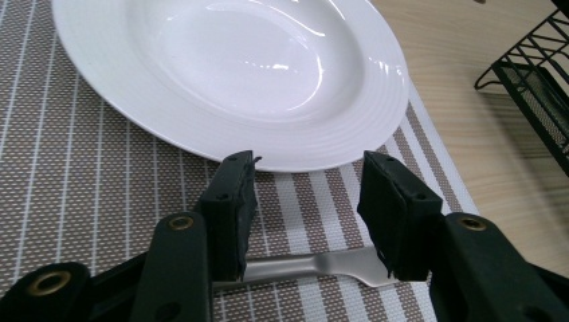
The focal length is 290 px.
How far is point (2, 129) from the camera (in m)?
0.135
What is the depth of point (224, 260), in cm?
7.8
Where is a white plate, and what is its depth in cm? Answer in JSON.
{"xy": [271, 77], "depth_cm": 20.1}
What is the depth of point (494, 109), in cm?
28.7
